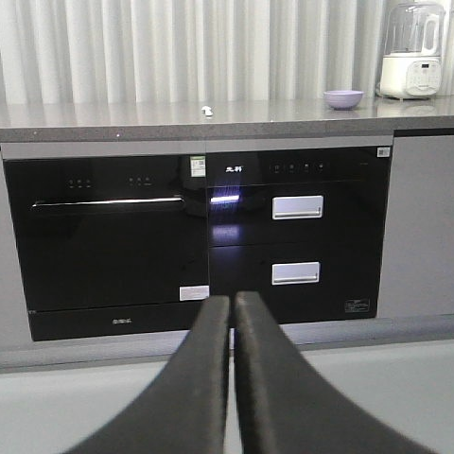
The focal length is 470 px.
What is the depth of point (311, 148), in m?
1.43
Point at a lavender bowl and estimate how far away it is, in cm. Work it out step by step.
Position in the image: (340, 99)
Edges: (324, 99), (360, 99)
Size in the image = 360 - 324 = 36 px
True size ≈ 11.7 cm
Distance from the camera = focal length * true size / size in the image = 470 * 11.7 / 36 = 152.8 cm
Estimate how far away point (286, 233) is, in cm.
151.6
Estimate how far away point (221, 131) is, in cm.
137.7
